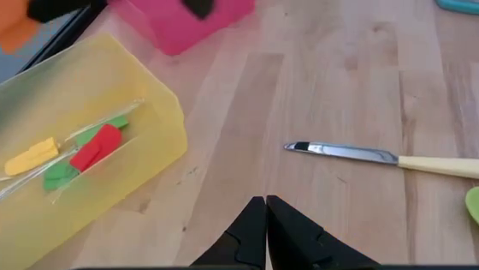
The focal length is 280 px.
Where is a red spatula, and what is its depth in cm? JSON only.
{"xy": [98, 147], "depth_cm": 30.1}
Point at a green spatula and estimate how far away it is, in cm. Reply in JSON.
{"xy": [62, 175], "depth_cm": 29.6}
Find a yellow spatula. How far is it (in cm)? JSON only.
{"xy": [32, 155], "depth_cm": 31.9}
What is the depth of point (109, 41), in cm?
34.0
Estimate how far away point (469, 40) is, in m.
0.340
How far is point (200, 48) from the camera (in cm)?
40.7
